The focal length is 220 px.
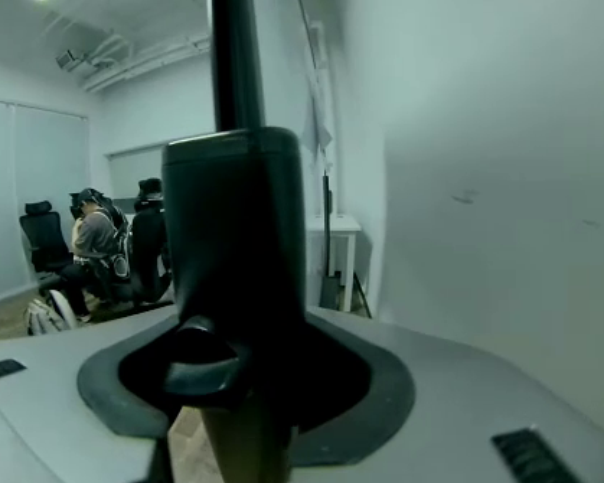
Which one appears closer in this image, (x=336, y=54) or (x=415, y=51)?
(x=415, y=51)

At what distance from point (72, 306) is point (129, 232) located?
3.018ft

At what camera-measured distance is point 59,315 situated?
96.2 centimetres

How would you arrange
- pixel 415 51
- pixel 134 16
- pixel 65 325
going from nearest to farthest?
pixel 415 51, pixel 65 325, pixel 134 16

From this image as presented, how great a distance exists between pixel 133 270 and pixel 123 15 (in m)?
3.314

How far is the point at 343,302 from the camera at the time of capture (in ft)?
6.805

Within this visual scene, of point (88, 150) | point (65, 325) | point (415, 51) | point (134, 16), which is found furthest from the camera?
point (88, 150)

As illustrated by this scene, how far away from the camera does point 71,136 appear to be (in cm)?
173.9

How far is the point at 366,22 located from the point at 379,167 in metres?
1.033

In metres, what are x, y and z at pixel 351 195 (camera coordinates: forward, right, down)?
(2.423, 0.552, -0.494)

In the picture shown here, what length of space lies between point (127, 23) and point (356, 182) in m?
3.748

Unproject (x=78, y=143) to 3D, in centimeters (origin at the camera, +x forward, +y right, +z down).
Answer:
(188.7, -324.3, -132.9)

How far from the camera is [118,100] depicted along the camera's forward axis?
213.6 centimetres

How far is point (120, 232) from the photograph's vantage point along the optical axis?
1.282 metres

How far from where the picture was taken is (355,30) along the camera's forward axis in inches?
53.01

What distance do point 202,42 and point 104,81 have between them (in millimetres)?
1752

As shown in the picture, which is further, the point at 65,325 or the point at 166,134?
the point at 166,134

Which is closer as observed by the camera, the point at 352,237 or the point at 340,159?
the point at 352,237

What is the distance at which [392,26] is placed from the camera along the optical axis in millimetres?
770

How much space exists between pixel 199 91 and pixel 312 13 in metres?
1.826

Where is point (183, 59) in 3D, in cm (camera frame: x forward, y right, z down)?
(201.0, -151.1, -248.2)

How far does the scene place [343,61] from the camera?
2026 mm

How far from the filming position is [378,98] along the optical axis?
127.3cm
